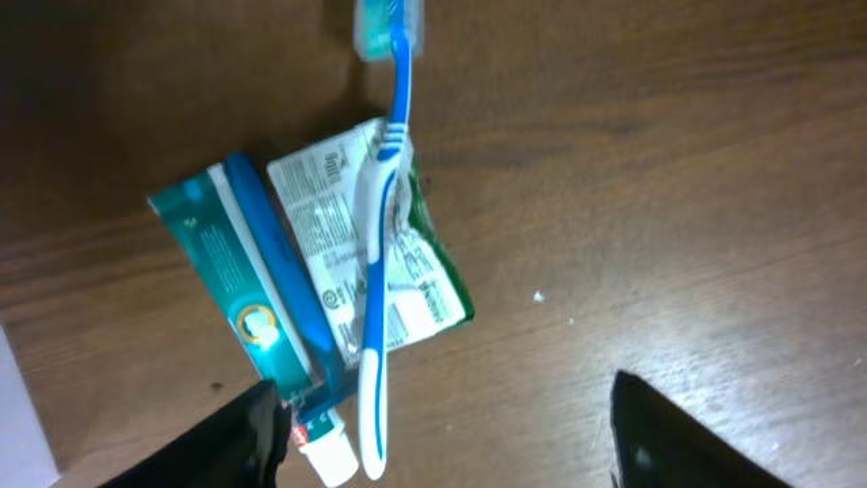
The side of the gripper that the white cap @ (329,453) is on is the left.
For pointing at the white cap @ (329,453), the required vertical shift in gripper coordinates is down.
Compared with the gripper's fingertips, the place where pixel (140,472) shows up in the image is lower.
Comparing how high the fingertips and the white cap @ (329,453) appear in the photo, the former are higher.
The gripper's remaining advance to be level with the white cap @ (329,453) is 59 mm.
